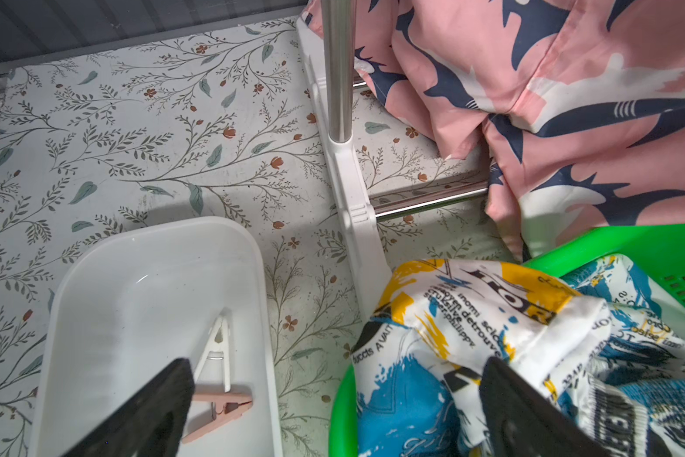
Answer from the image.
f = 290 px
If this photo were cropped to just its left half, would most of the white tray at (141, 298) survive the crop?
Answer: yes
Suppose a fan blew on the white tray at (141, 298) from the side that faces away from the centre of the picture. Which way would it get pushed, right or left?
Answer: right
